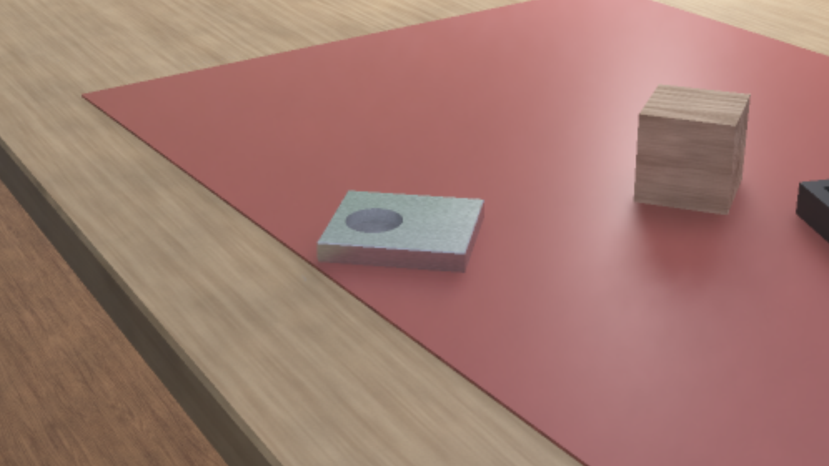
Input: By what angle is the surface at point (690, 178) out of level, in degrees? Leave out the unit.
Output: 90
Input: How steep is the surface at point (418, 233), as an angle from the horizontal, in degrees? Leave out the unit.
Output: 0
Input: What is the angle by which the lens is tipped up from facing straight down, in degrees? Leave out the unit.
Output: 64
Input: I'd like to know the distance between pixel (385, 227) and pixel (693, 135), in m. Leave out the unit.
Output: 0.14
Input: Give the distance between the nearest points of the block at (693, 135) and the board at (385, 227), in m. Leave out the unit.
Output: 0.07
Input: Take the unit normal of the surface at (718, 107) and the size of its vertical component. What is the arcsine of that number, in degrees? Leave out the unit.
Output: 90
